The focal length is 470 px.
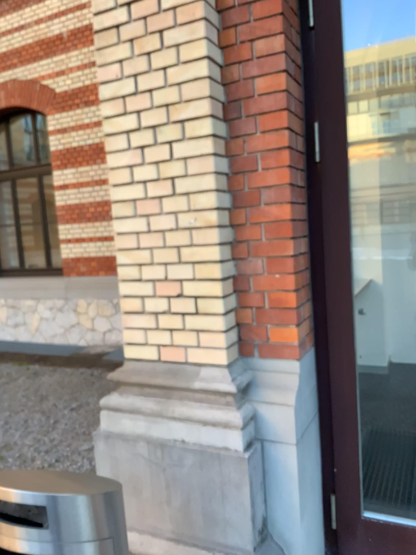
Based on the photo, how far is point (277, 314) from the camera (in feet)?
6.18

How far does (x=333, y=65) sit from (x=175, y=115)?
0.70 meters

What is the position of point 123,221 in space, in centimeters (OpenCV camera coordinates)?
(-36, -22, 202)

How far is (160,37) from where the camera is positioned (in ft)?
6.04

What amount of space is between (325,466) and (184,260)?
1.12 meters

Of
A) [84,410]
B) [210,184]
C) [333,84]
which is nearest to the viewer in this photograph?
[210,184]

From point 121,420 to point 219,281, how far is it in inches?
29.9

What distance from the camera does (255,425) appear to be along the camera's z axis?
1.81m

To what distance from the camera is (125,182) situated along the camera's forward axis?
1.99 meters

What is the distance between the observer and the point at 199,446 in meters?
1.85

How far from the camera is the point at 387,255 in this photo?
4.62 m

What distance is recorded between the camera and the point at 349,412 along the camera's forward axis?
2.04m

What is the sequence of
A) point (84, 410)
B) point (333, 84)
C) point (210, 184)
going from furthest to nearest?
1. point (84, 410)
2. point (333, 84)
3. point (210, 184)

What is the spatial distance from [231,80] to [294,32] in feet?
1.04

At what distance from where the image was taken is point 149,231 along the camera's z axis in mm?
1968

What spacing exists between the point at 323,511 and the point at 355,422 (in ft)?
1.47

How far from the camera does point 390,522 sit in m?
2.06

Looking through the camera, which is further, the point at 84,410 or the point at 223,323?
the point at 84,410

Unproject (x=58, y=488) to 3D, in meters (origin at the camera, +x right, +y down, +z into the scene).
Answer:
(-0.40, 0.59, 1.27)

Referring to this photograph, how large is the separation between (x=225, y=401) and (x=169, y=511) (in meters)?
0.55

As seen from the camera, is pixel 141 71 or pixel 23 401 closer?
pixel 141 71

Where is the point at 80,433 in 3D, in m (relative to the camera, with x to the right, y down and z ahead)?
(-1.08, 1.38, 3.98)

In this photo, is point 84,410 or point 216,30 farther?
point 84,410
